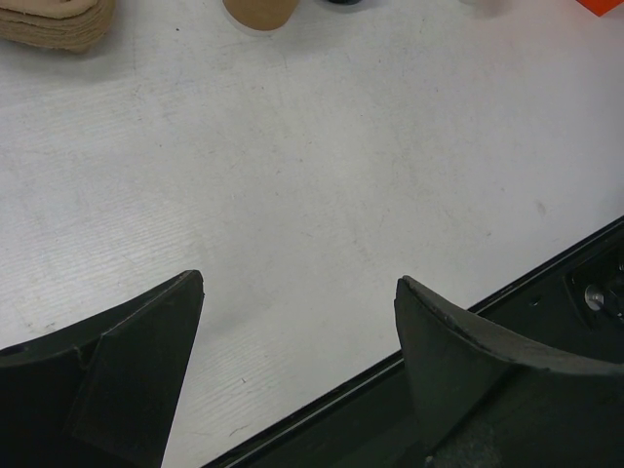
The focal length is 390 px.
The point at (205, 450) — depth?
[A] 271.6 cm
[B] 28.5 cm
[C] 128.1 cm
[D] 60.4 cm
[B]
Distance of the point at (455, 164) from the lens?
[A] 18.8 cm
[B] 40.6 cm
[B]
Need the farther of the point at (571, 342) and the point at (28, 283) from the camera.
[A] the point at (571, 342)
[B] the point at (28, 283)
[A]
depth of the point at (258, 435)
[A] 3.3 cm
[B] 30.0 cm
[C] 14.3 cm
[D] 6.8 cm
[B]
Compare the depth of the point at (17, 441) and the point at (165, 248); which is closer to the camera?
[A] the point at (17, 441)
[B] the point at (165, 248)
[A]
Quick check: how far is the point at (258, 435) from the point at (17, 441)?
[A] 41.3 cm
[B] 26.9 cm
[B]
